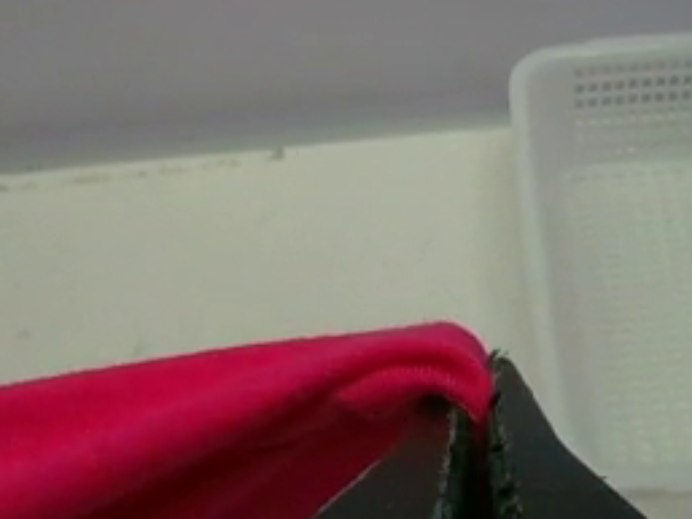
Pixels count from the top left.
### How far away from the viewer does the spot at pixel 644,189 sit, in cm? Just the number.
80.6

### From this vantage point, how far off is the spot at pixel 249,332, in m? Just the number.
0.792

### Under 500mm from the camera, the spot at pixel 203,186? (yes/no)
No

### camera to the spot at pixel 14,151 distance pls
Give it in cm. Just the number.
92.5

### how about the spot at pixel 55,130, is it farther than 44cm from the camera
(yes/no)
Yes

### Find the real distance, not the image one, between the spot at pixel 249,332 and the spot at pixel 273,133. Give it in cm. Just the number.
19.1

